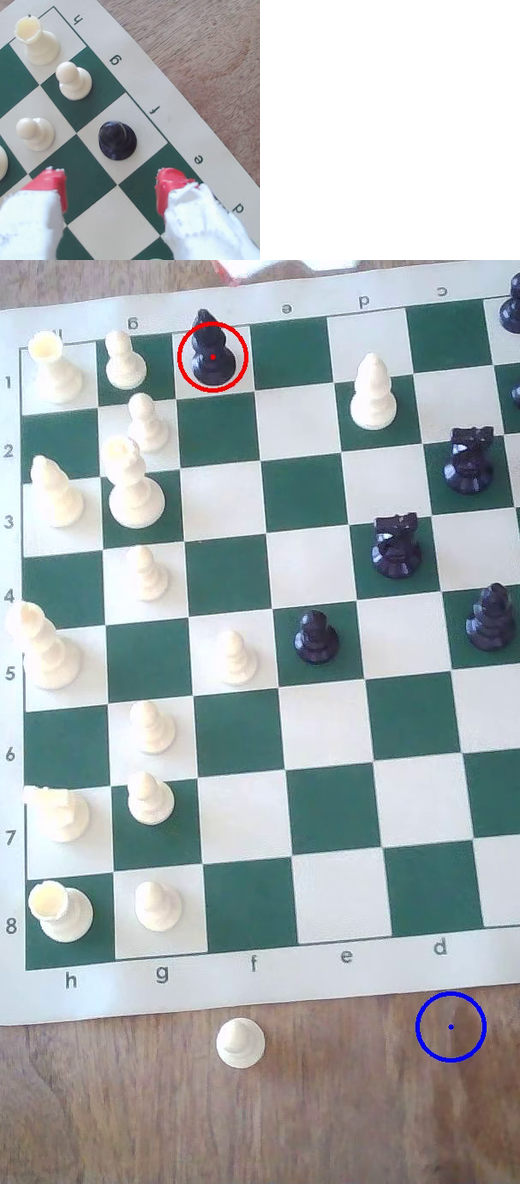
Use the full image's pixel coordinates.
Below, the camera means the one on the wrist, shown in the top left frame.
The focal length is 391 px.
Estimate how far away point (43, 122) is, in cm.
21.9
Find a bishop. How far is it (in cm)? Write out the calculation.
Position in the image: (117, 140)
Edges: (117, 121), (117, 160)
Span in pixels = 160 - 121 = 39 px
Real span ≈ 2.2 cm
Distance = focal length × real span / span in pixels = 391 × 2.2 / 39 = 22.1 cm
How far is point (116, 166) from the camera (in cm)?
21.7
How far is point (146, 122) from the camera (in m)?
0.22
